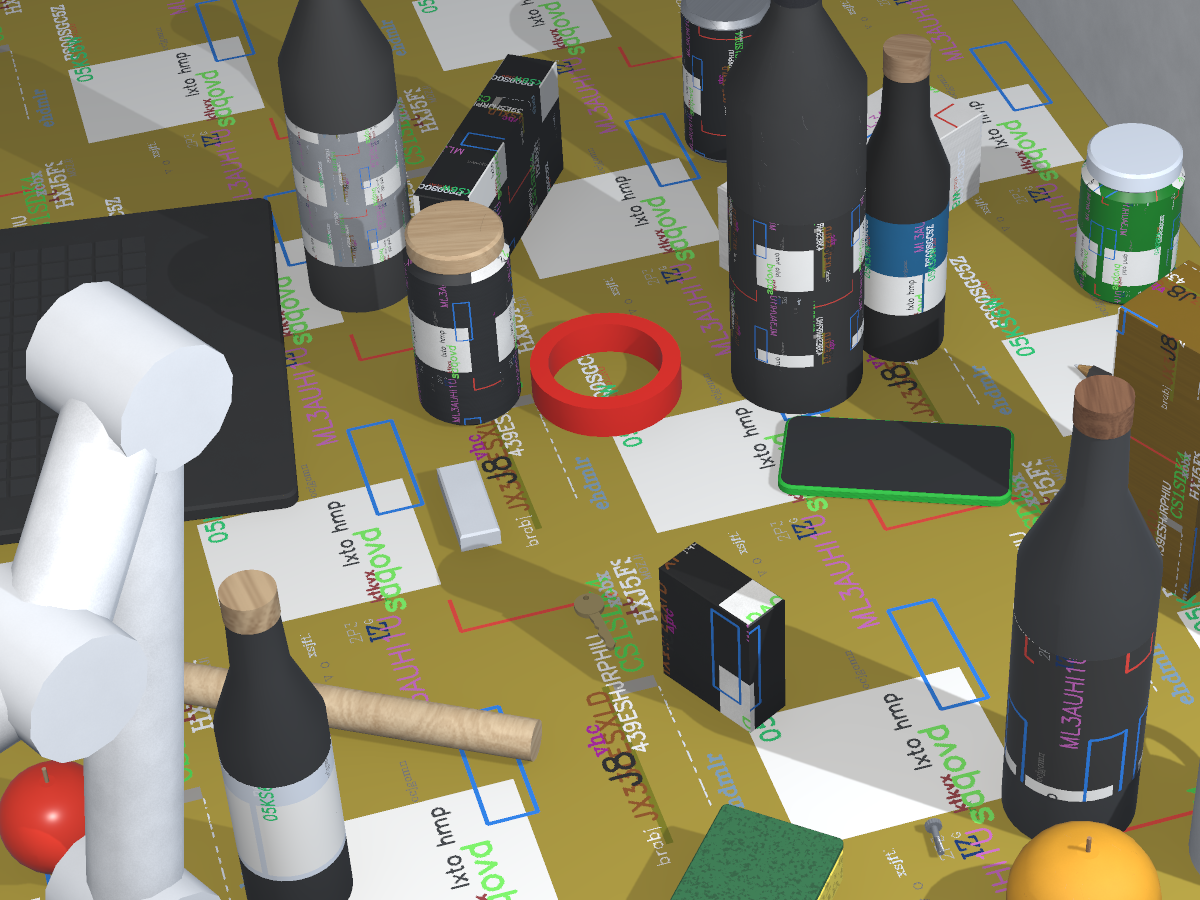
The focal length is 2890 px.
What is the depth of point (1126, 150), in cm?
192.1
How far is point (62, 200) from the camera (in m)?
2.12
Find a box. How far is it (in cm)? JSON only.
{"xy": [503, 147], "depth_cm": 199.0}
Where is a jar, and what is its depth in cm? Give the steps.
Pixel: (1128, 211)
Opposite edges: (1078, 209), (1180, 218)
Size in pixels = sqrt((1180 - 1078)**2 + (218 - 209)**2) = 102 px
True size ~ 6.7 cm
Depth = focal length * true size / size in pixels = 2890 * 6.7 / 102 = 189.8 cm
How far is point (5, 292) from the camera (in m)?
2.02
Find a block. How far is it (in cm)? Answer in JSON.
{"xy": [468, 506], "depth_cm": 183.1}
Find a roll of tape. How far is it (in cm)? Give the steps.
Pixel: (614, 408)
Opposite edges: (531, 375), (681, 375)
Size in pixels = 681 - 531 = 150 px
True size ~ 9.9 cm
Depth = focal length * true size / size in pixels = 2890 * 9.9 / 150 = 190.7 cm
